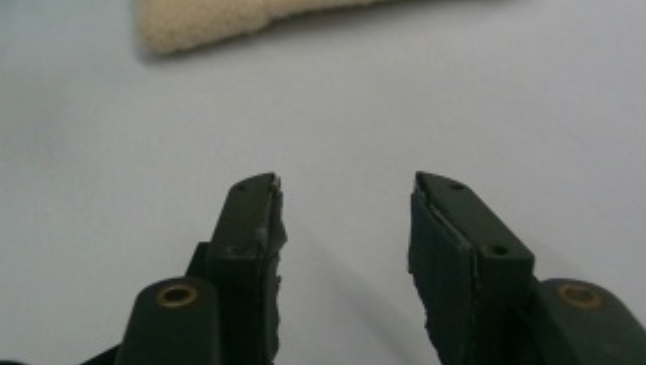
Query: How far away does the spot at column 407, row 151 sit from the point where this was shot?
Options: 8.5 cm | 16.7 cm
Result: 16.7 cm
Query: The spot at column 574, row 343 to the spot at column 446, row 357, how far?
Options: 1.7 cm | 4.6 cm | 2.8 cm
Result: 2.8 cm
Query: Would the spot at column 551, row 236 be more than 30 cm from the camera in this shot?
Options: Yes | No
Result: No
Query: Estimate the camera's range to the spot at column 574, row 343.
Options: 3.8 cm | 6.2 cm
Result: 6.2 cm
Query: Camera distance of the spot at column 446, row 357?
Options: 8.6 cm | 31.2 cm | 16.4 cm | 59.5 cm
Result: 8.6 cm
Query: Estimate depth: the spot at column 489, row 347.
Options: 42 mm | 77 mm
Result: 77 mm
